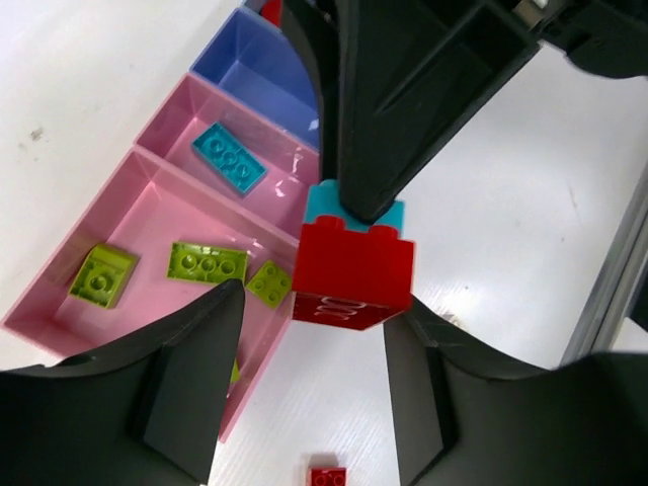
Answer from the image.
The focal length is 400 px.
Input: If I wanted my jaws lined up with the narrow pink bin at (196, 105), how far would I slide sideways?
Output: left 10.8 cm
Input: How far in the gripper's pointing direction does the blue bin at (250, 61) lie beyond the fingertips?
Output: about 29.9 cm
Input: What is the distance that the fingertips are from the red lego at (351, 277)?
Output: about 4.7 cm
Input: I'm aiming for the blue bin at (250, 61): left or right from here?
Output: left
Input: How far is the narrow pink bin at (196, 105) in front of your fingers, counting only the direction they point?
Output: about 23.5 cm
